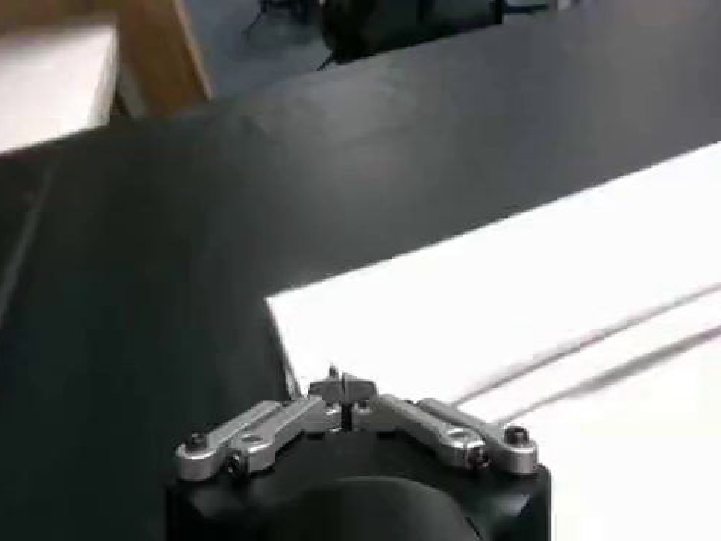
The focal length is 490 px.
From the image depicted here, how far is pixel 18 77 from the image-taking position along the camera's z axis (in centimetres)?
75.6

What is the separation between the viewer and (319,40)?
118.10 inches

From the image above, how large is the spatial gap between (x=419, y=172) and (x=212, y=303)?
0.661 feet

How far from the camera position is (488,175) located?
1.307 ft

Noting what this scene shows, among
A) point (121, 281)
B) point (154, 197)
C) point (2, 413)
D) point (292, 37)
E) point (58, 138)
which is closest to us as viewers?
point (2, 413)

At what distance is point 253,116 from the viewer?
20.36 inches

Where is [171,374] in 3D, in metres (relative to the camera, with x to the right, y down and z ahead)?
(-0.119, 0.065, 0.294)

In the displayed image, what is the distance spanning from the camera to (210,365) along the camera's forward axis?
11.64 inches

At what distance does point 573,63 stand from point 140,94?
0.95 metres

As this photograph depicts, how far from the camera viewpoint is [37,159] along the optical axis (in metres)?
0.51

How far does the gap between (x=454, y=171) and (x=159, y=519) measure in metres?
0.32

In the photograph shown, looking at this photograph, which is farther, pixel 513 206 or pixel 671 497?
pixel 513 206

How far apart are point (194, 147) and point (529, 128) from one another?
0.32 metres

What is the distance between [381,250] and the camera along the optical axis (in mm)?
351

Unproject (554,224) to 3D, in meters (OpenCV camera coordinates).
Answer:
(0.119, -0.029, 0.312)

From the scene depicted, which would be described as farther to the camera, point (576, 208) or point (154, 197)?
point (154, 197)

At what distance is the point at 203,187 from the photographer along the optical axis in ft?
1.43
